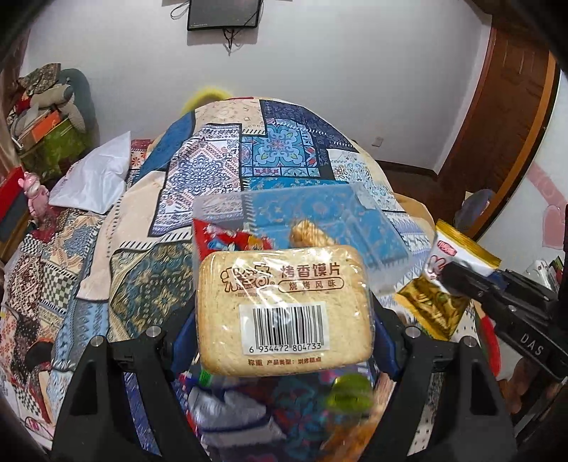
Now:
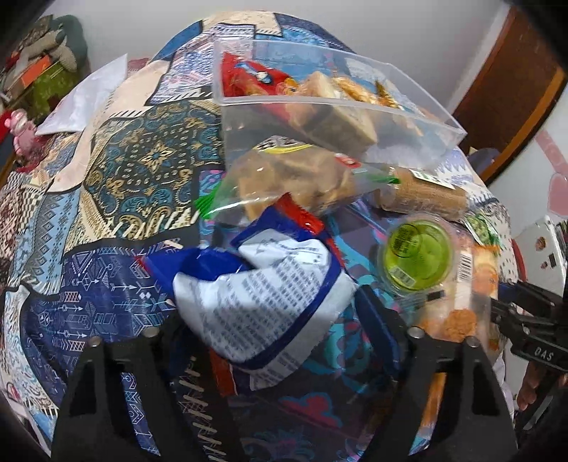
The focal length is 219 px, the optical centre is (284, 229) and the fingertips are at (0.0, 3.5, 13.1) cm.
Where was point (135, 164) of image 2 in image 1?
[150, 305]
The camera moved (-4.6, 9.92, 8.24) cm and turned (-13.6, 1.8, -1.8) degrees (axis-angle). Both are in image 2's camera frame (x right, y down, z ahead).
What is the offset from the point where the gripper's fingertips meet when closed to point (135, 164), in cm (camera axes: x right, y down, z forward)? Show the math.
In image 1: (150, 305)
Lens distortion: too large to triangulate
Depth ≈ 16.3 cm
Right of the camera ≈ -14.0 cm
Down from the camera ≈ -6.0 cm
Offset = (right, down, depth) - fingertips = (-14.0, -6.0, 16.3) - (0.0, 3.5, 13.1) = (-14.0, -9.5, 3.2) cm
Would closing now pinch that exact spot? no
